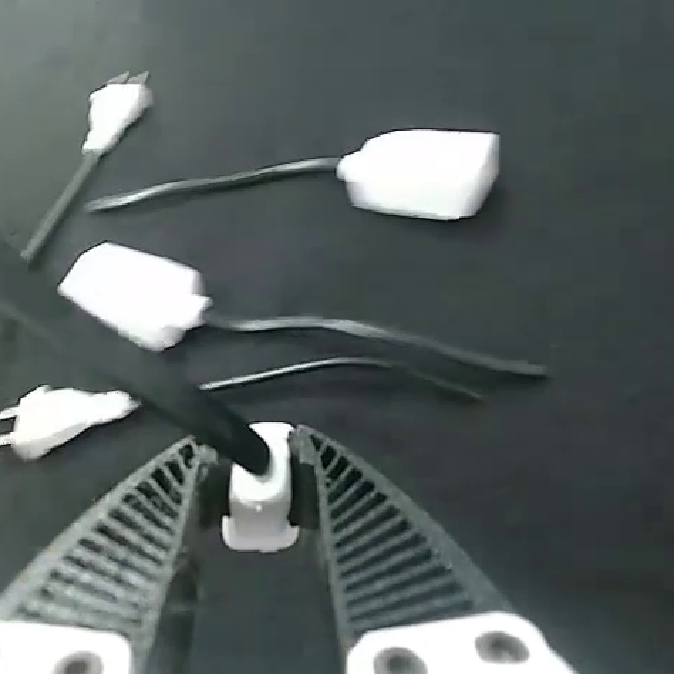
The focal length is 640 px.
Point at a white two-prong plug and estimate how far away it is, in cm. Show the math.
Location: (259, 509)
Edges: (228, 487), (292, 487)
Size in the image = 292 − 228 = 64 px
Real size ≈ 1.2 cm
Distance = focal length × real size ÷ size in the image = 640 × 1.2 ÷ 64 = 12.0 cm
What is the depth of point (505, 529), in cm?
19.3
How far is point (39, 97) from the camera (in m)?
0.369
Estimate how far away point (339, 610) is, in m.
0.085
